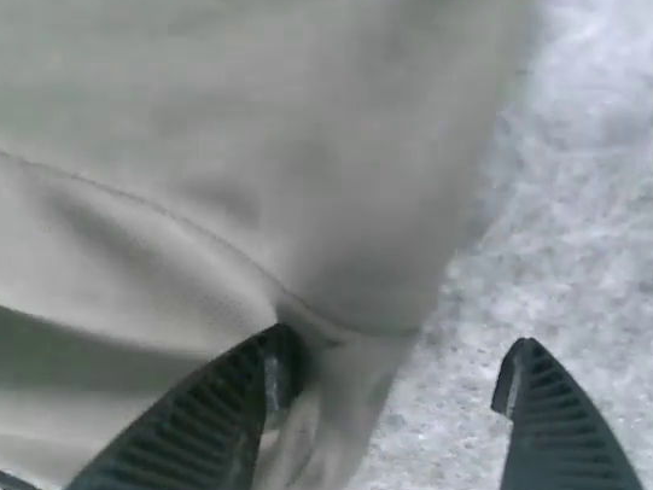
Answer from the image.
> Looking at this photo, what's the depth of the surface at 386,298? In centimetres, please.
13.4
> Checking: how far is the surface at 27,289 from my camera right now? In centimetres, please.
14.1
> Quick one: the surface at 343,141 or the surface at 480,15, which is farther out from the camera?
surface at 343,141
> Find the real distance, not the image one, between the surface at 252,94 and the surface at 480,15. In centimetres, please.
4.8
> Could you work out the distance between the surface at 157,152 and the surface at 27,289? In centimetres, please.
5.4
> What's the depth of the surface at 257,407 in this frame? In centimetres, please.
11.2
